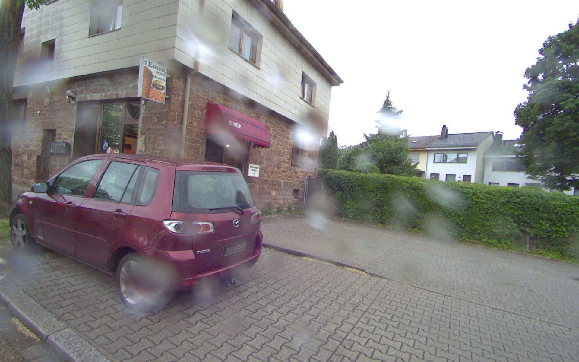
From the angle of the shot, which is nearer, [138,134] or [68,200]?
[68,200]

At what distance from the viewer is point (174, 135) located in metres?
7.59

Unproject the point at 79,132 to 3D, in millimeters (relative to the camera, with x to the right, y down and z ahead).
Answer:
(-6876, -1769, 9683)

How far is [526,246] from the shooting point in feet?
32.9

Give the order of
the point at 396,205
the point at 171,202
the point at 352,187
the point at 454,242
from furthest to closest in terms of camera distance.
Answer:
the point at 352,187 > the point at 396,205 > the point at 454,242 > the point at 171,202

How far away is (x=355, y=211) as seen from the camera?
12.8m

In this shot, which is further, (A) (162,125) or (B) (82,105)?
(B) (82,105)

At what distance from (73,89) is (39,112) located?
233cm

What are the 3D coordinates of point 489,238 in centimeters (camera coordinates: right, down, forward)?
(699, 168, 1049)

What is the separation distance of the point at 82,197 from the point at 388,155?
55.2 ft

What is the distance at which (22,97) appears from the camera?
37.7 ft

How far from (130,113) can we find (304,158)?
774cm

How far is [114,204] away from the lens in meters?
3.16

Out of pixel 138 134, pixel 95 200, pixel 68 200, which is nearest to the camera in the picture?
pixel 95 200

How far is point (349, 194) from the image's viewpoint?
12.9 metres

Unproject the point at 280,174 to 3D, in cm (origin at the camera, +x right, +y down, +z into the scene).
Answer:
(-41, -59, 1240)

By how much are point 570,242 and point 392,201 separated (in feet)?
18.2

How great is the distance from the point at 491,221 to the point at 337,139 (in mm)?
30320

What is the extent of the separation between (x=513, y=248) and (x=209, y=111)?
10795 millimetres

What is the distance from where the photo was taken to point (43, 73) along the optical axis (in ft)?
33.3

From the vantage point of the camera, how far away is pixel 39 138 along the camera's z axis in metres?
10.8

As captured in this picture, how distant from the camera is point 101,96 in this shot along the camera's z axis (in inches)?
349
